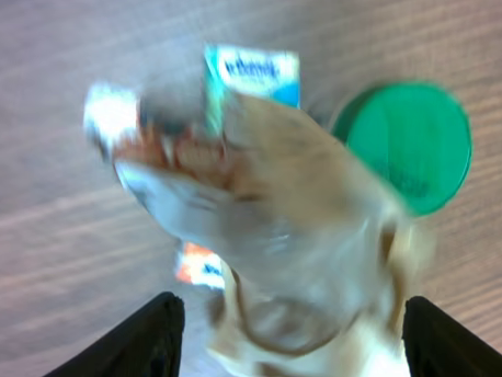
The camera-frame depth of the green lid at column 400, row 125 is 16.2 centimetres.
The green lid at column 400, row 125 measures 6.4 centimetres across.
